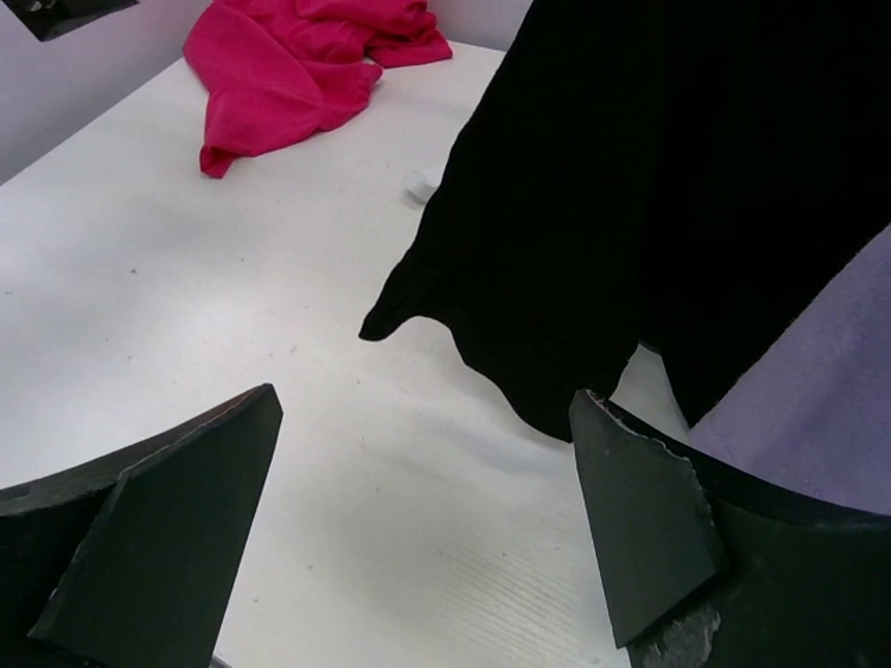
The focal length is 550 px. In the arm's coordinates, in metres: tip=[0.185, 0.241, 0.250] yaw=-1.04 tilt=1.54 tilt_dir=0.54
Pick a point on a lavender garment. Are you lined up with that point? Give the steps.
Lavender garment: at (802, 423)
Where the gripper would land, going straight down: (471, 597)
Error right in the image: about 0.112 m
Error up in the image: about 0.003 m
Image right, in the arm's axes = (cos(yaw), sin(yaw)) = (cos(-1.04), sin(-1.04)) = (0.506, -0.862)
Image up, in the arm's axes = (-sin(yaw), cos(yaw)) = (0.862, 0.506)
Move = error right * image right + error up * image up = 0.112 * (0.506, -0.862) + 0.003 * (0.862, 0.506) = (0.059, -0.095) m
Goal = tip + move = (0.185, 0.241) + (0.059, -0.095) = (0.244, 0.146) m
Length of the move = sqrt(0.059^2 + (-0.095)^2) = 0.112 m
Lined up (within 0.02 m)? 0.112 >= 0.02, so no
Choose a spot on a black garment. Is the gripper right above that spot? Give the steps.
Black garment: at (571, 209)
Where the gripper would land, going straight down: (471, 597)
Error right in the image: about 0.054 m
Error up in the image: about 0.097 m
Image right, in the arm's axes = (cos(yaw), sin(yaw)) = (cos(-1.04), sin(-1.04)) = (0.506, -0.862)
Image up, in the arm's axes = (-sin(yaw), cos(yaw)) = (0.862, 0.506)
Move = error right * image right + error up * image up = 0.054 * (0.506, -0.862) + 0.097 * (0.862, 0.506) = (0.111, 0.003) m
Goal = tip + move = (0.185, 0.241) + (0.111, 0.003) = (0.296, 0.244) m
Length of the move = sqrt(0.111^2 + 0.003^2) = 0.111 m
Lined up (within 0.02 m)? 0.111 >= 0.02, so no
